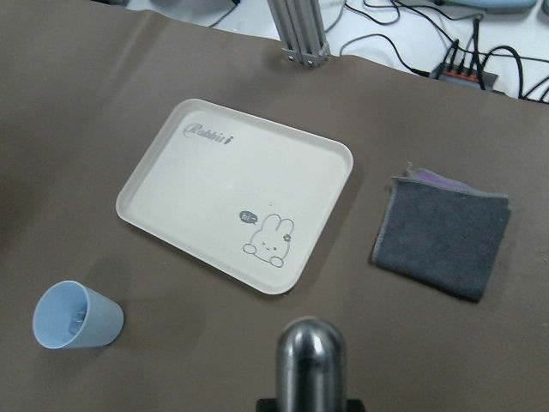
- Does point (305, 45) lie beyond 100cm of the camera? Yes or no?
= no
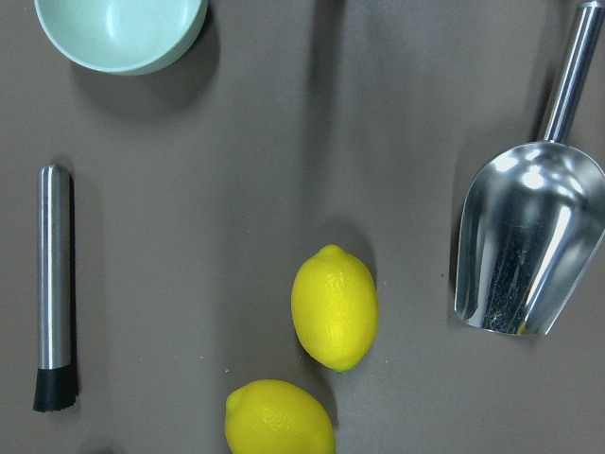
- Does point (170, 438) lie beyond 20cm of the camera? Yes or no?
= yes
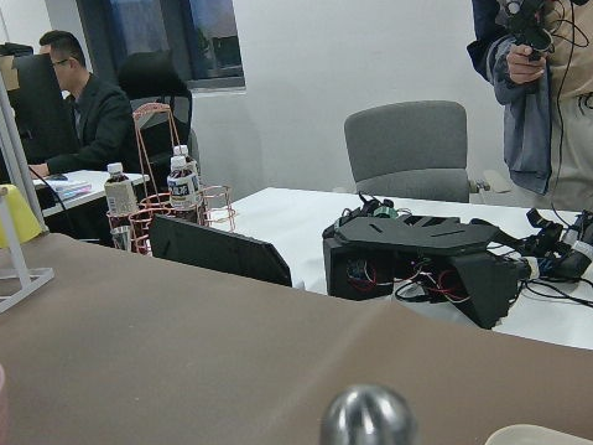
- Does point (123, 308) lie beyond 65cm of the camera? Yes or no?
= yes
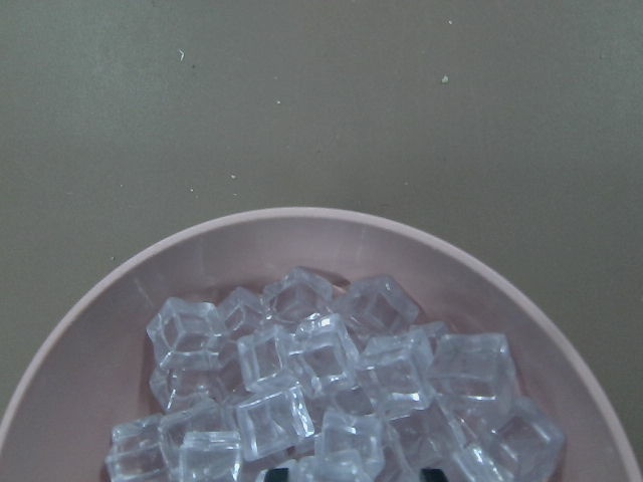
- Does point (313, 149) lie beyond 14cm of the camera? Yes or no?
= yes
